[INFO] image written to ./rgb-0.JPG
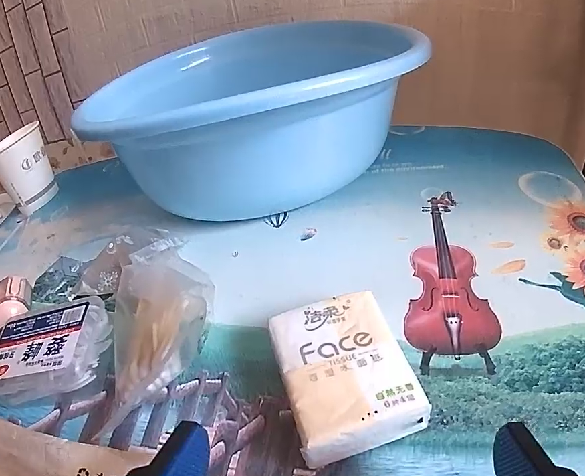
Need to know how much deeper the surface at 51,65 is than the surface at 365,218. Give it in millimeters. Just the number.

564

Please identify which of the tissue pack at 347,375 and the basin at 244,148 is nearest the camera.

tissue pack

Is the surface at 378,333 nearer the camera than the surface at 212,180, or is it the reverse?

surface at 378,333

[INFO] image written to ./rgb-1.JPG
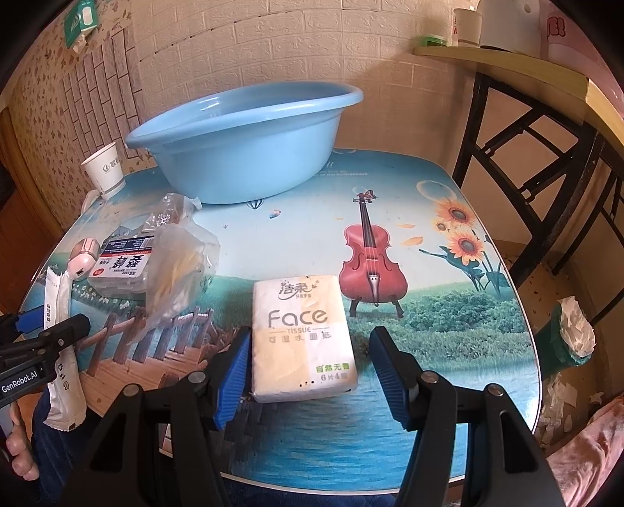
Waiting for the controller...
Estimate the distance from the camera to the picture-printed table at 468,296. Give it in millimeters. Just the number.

142

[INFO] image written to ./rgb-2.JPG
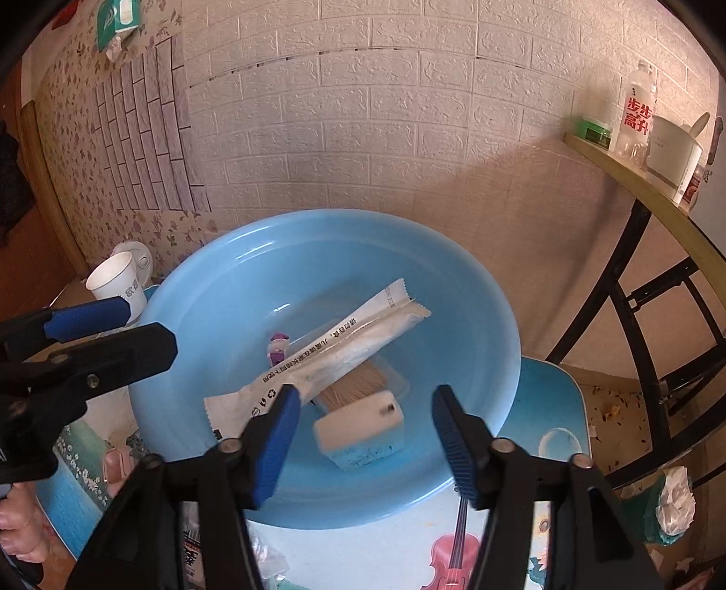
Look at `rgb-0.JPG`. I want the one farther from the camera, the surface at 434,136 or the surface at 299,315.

surface at 434,136

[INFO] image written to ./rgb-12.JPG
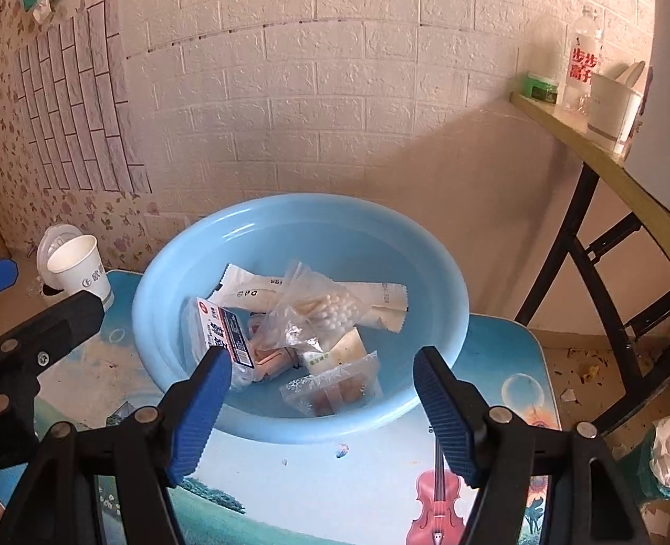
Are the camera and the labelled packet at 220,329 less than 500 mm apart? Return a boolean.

True

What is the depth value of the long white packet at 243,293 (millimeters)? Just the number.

292

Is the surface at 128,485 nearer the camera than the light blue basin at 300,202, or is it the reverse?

surface at 128,485

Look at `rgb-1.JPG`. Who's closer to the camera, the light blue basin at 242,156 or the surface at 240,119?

surface at 240,119

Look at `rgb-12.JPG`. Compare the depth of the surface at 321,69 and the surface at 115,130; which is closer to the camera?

surface at 321,69

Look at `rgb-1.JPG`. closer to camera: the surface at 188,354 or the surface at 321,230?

surface at 188,354

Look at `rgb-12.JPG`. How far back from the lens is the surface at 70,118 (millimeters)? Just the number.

656

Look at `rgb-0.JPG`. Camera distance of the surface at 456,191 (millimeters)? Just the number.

263

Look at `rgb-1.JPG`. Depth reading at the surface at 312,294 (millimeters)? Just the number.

122

